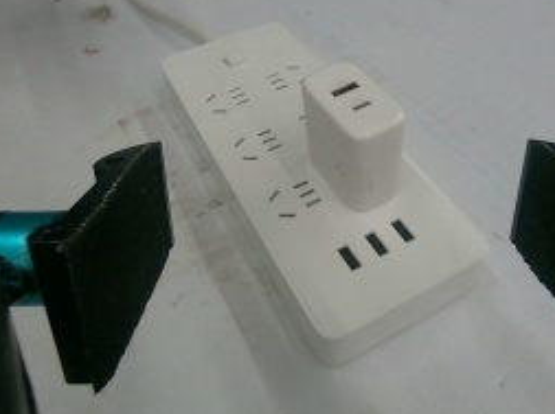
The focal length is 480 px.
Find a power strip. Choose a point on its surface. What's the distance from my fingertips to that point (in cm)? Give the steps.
Where the fingertips would meet: at (342, 224), depth ≈ 11.2 cm
Power strip: at (371, 263), depth ≈ 20.3 cm
Ahead = object depth - fingertip depth = 20.3 - 11.2 = 9.1 cm
Right of the fingertips ≈ 2.0 cm
Down from the fingertips ≈ 2.2 cm
Straight-line distance = sqrt(ahead^2 + right^2 + down^2) = sqrt(9.1^2 + 2.0^2 + 2.2^2) = 9.6 cm
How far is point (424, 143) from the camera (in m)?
0.29
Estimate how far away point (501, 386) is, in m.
0.20
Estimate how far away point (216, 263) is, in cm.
24.1
